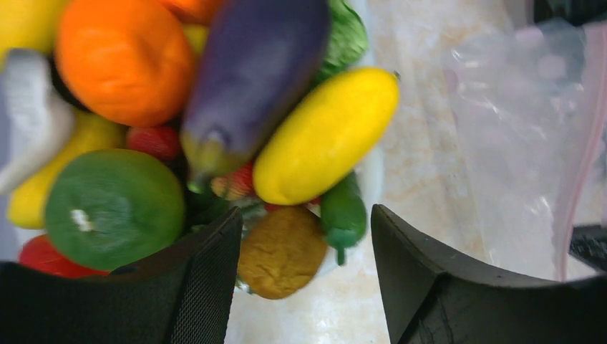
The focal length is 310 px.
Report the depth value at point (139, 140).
approximately 216 mm
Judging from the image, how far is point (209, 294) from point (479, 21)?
approximately 483 mm
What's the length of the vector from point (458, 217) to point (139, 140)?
approximately 354 mm
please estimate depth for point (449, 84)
approximately 405 mm
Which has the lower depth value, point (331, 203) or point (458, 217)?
point (331, 203)
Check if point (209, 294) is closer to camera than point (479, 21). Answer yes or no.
yes
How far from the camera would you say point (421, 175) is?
approximately 388 mm
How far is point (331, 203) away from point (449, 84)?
approximately 299 mm
